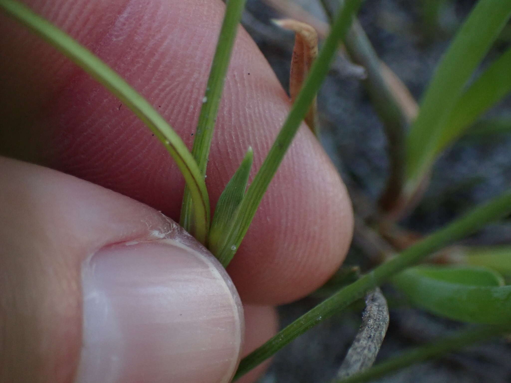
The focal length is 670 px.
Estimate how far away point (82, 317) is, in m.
0.06
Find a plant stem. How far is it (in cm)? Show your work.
Location: (382, 110)
Opposite edges: (356, 20), (396, 202)
Size in pixels = √((396 − 356)² + (202 − 20)²) = 186 px
Real size ≈ 2.2 cm
Distance from the camera = focal length × real size ÷ size in pixels = 670 × 2.2 ÷ 186 = 7.9 cm
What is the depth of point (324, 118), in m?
0.10
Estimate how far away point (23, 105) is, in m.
0.07
